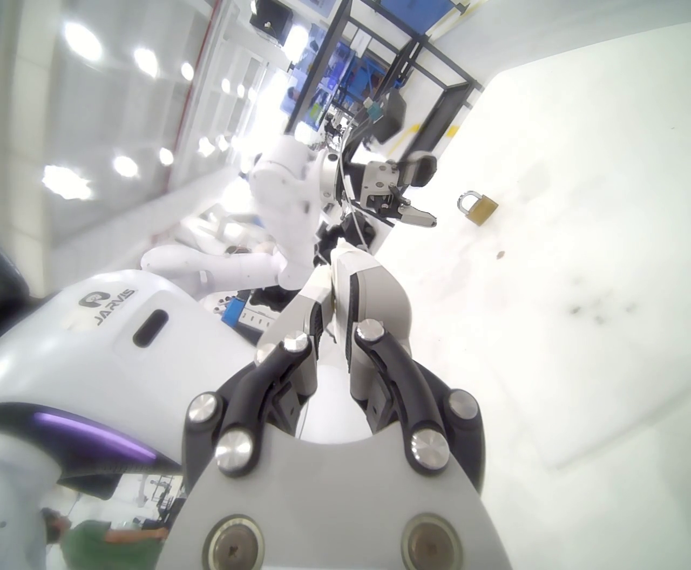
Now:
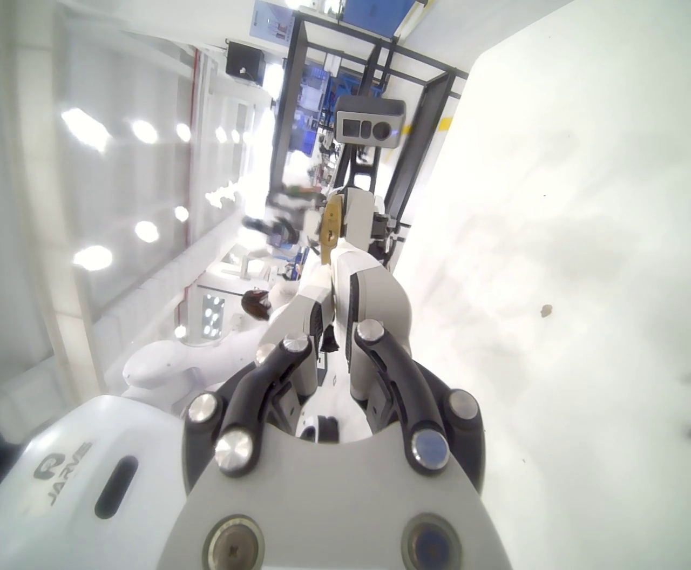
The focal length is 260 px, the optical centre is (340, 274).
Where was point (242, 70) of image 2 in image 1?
[267, 24]
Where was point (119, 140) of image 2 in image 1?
[118, 64]
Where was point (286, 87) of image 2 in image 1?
[319, 57]
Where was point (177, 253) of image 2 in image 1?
[153, 197]
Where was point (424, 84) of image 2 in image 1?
[445, 88]
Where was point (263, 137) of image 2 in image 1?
[269, 98]
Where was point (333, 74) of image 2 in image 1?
[358, 55]
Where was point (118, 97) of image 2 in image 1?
[128, 20]
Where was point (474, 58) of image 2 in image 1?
[493, 75]
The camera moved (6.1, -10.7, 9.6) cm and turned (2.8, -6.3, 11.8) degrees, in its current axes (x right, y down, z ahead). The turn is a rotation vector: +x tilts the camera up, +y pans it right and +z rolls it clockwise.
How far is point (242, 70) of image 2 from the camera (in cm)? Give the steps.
Same point in image 1: (267, 24)
Lens distortion: too large to triangulate
Estimated depth ≈ 367.0 cm
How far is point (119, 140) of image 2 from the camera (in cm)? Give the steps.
Same point in image 1: (118, 64)
Lens distortion: too large to triangulate
Estimated depth ≈ 335.9 cm
